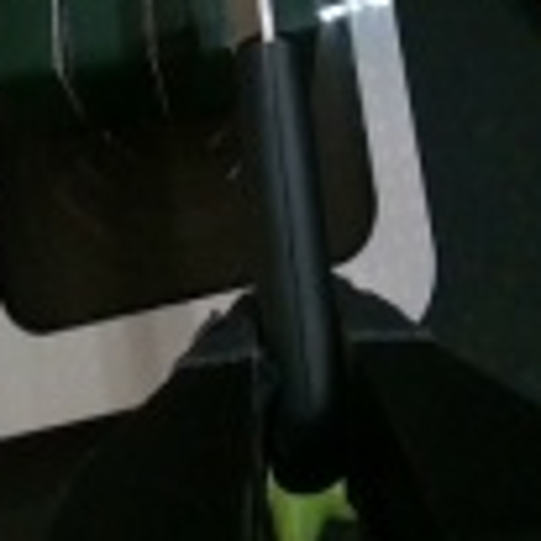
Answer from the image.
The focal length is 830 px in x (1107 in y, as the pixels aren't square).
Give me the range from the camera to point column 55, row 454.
27.2 centimeters.
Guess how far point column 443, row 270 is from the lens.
28.0 centimeters.
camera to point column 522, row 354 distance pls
27.7 centimeters.
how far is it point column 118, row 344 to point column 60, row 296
2.9 centimeters.
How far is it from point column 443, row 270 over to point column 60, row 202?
12.8 centimeters.
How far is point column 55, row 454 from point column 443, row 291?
13.5 centimeters.
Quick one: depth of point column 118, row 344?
24.3 centimeters.
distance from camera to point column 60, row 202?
26.4 centimeters.
